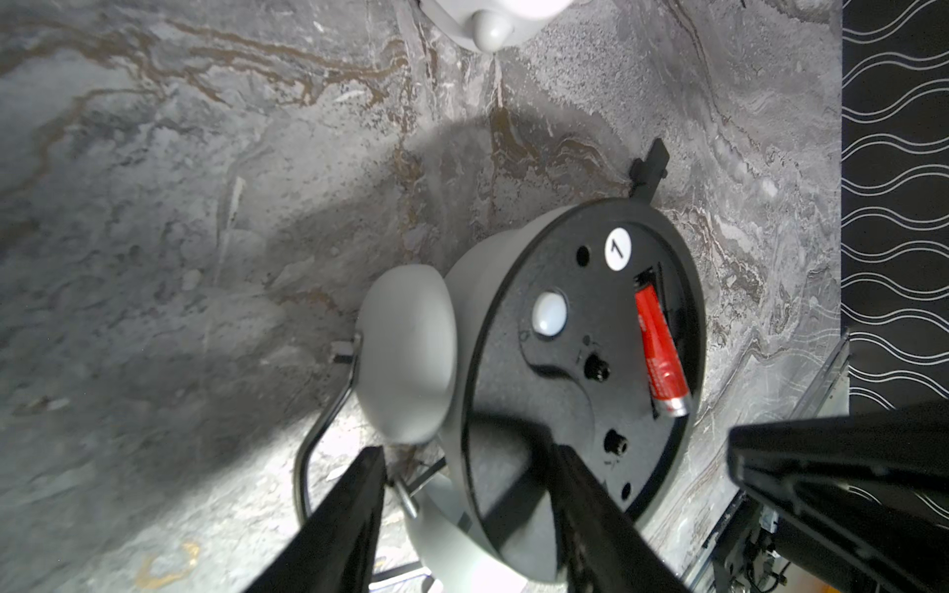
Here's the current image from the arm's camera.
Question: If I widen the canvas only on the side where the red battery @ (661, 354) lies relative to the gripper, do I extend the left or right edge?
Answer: right

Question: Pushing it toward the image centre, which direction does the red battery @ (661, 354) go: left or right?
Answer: left

